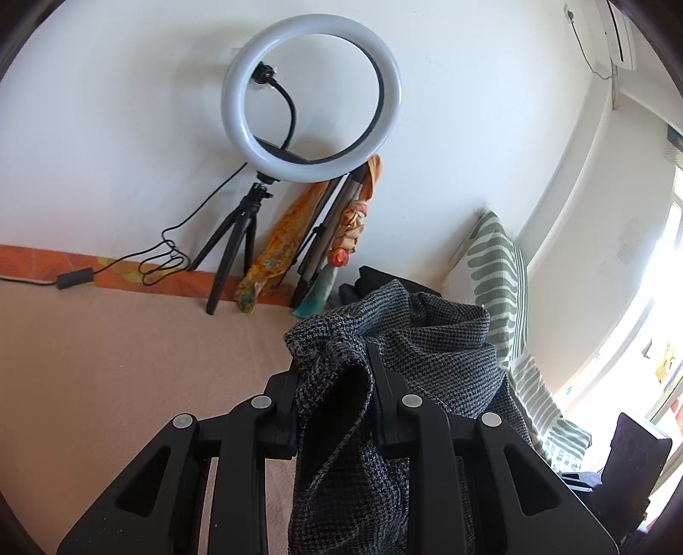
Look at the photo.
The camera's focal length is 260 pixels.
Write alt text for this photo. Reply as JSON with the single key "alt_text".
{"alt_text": "A black gripper holds a dark checked cloth above a pinkish-tan surface, with a ring light on a tripod against a white wall and bright windows to the right."}
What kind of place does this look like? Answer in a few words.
A bright room indoors
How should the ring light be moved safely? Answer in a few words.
Hold its stand, and mind the cable
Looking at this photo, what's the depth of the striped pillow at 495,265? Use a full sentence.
Along the camera's viewing axis, the striped pillow at 495,265 is 0.714 m out.
